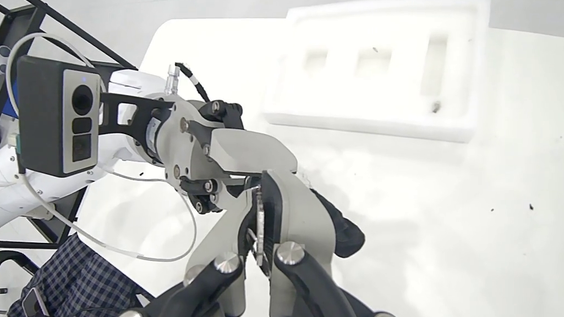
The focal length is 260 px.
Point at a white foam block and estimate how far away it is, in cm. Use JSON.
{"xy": [397, 66], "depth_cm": 37.9}
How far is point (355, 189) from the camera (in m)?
0.397
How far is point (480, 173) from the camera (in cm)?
33.5
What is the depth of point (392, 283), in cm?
35.1
